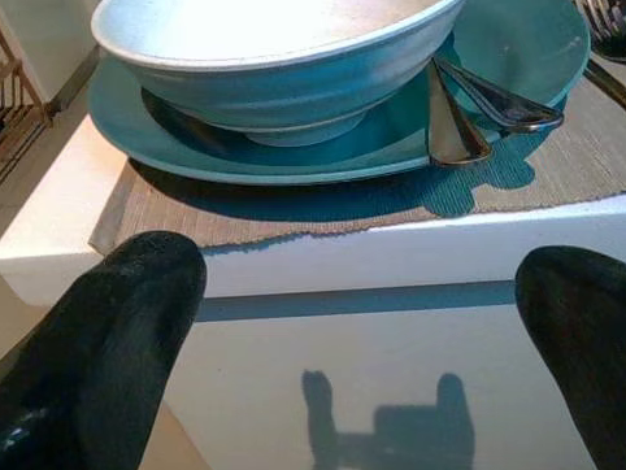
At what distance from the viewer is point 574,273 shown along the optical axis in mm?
86

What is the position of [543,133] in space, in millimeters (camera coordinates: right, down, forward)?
(101, -44, 227)

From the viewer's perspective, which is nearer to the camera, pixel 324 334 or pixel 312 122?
pixel 312 122

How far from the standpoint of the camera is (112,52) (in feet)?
0.583

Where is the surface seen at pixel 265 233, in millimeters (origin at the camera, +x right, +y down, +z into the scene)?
(-18, -1, 204)

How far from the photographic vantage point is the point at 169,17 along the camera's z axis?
0.809 feet

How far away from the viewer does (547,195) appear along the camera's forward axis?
0.200 meters

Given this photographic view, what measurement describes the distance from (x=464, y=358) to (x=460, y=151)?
0.155m

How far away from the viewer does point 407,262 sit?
0.212m

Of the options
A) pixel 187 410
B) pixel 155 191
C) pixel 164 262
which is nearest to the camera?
pixel 164 262

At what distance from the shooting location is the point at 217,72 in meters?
0.162

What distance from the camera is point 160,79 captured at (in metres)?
0.177

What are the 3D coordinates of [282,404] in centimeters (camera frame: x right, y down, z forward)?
(-1.9, 10.6, 33.5)

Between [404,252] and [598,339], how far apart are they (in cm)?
13.0

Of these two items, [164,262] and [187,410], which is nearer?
[164,262]

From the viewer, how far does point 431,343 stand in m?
0.278

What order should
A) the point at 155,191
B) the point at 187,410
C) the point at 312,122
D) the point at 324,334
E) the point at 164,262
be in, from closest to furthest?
the point at 164,262 → the point at 312,122 → the point at 155,191 → the point at 324,334 → the point at 187,410

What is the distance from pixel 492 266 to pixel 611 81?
0.382 ft

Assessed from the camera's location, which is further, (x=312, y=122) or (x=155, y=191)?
(x=155, y=191)

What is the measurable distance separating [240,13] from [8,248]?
0.156 metres

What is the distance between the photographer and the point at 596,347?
7.9cm

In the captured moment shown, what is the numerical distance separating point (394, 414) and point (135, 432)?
11.40 inches

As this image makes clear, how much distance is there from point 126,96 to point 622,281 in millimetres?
219
